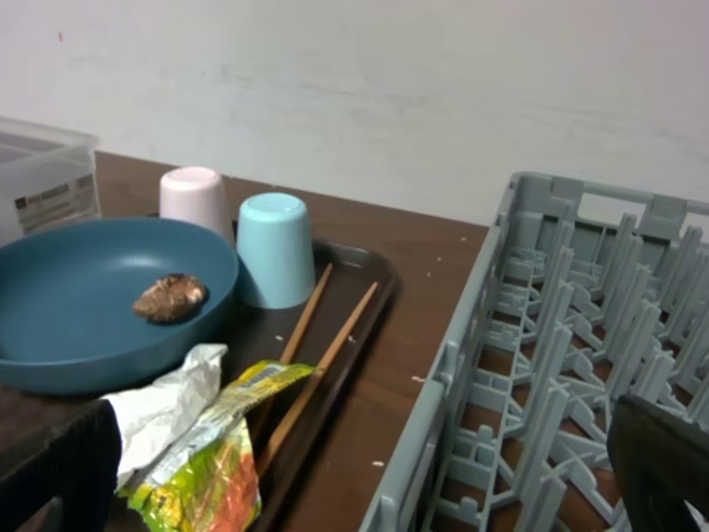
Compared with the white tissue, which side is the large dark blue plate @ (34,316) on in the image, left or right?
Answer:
Left
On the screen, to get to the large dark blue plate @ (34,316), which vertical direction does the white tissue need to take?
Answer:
Up
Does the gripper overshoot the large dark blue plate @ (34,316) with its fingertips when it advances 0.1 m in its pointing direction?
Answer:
No
